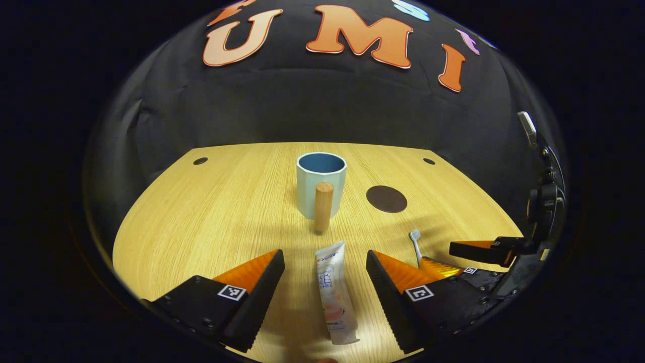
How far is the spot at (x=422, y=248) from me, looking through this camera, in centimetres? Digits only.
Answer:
21.1
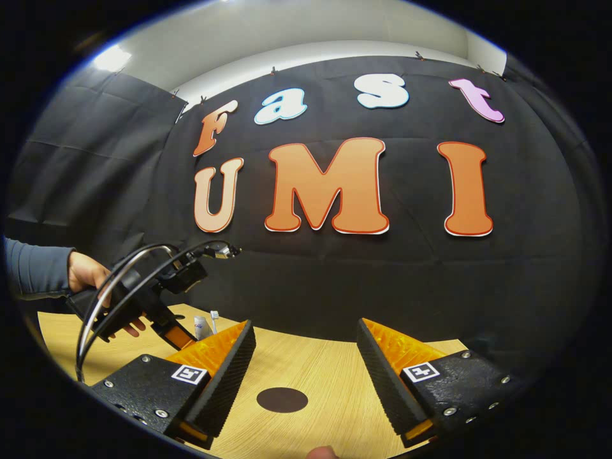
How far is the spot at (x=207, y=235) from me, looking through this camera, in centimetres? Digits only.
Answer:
76.3
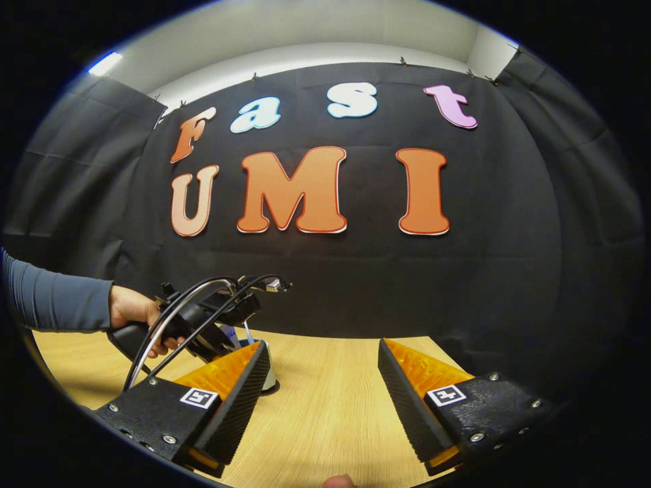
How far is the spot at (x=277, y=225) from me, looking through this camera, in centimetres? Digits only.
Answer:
67.5
